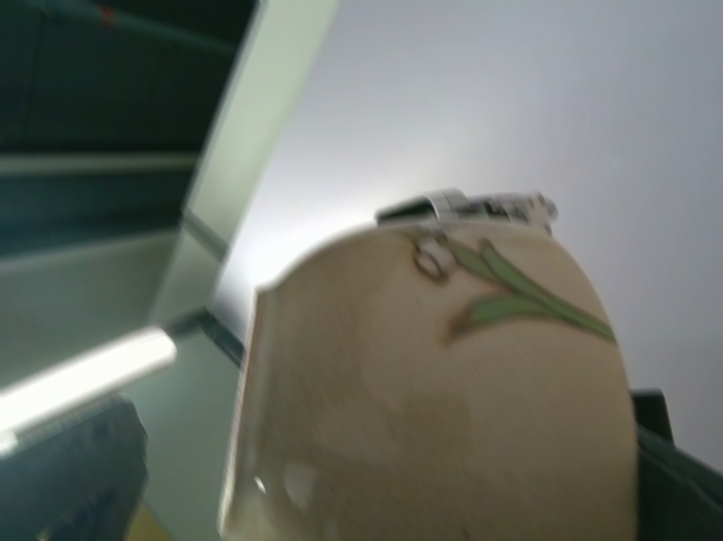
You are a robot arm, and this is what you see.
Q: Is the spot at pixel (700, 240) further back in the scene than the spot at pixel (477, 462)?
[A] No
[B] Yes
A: [B]
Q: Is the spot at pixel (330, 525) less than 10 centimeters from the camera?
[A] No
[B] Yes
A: [B]
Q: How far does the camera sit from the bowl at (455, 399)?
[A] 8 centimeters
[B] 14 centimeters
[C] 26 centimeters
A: [A]
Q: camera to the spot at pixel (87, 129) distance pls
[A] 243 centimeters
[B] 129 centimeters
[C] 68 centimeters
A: [A]
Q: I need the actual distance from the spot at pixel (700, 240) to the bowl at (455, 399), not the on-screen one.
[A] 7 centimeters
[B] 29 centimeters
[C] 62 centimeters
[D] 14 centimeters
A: [C]
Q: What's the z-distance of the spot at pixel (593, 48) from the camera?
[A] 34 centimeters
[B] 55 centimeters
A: [B]
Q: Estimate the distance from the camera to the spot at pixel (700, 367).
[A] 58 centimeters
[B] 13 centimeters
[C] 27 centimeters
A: [A]
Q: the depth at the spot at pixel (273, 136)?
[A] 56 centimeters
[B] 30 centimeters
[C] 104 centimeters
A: [C]
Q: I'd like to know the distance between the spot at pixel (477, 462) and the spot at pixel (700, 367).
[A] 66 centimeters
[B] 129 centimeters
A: [A]
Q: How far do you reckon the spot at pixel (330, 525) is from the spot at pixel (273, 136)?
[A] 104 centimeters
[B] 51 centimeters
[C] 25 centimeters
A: [A]
